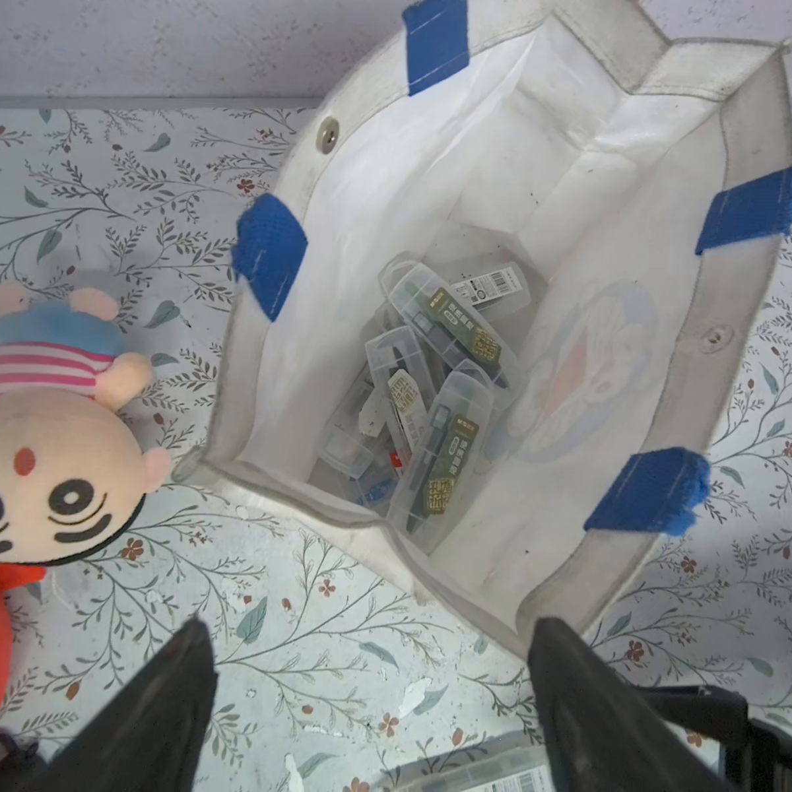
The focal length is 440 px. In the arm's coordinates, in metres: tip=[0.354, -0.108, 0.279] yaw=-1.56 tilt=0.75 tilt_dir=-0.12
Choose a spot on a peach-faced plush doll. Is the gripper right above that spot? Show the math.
Peach-faced plush doll: at (44, 476)
Going straight down, the gripper lands at: (347, 555)
Offset right in the picture ~ -0.178 m
Offset up in the picture ~ 0.048 m
Picture right, in the arm's axes = (cos(yaw), sin(yaw)) = (cos(-1.56), sin(-1.56)) = (0.011, -1.000)
Picture up, in the arm's axes = (-sin(yaw), cos(yaw)) = (1.000, 0.011)
Move = offset right * picture right + offset up * picture up = -0.178 * (0.011, -1.000) + 0.048 * (1.000, 0.011) = (0.046, 0.179) m
Target = tip + move = (0.354, -0.108) + (0.046, 0.179) = (0.400, 0.071) m
Length of the move = sqrt(0.046**2 + 0.179**2) = 0.185 m
Lined up (within 0.02 m)? 0.185 >= 0.02, so no
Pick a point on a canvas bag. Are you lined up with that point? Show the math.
Canvas bag: at (550, 138)
Going straight down, the gripper lands at: (347, 555)
Offset right in the picture ~ 0.121 m
Offset up in the picture ~ 0.245 m
Picture right, in the arm's axes = (cos(yaw), sin(yaw)) = (cos(-1.56), sin(-1.56)) = (0.011, -1.000)
Picture up, in the arm's axes = (-sin(yaw), cos(yaw)) = (1.000, 0.011)
Move = offset right * picture right + offset up * picture up = 0.121 * (0.011, -1.000) + 0.245 * (1.000, 0.011) = (0.246, -0.118) m
Target = tip + move = (0.354, -0.108) + (0.246, -0.118) = (0.600, -0.226) m
Length of the move = sqrt(0.246**2 + (-0.118)**2) = 0.273 m
Lined up (within 0.02 m)? 0.273 >= 0.02, so no
